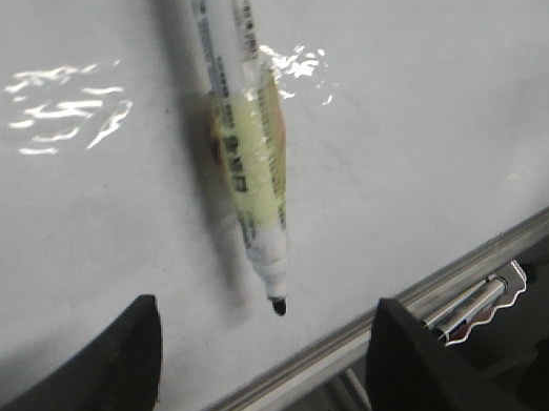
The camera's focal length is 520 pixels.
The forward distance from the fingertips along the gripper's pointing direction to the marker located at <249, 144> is 5.5 centimetres.
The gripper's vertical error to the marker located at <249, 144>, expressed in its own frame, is 2.8 centimetres up.
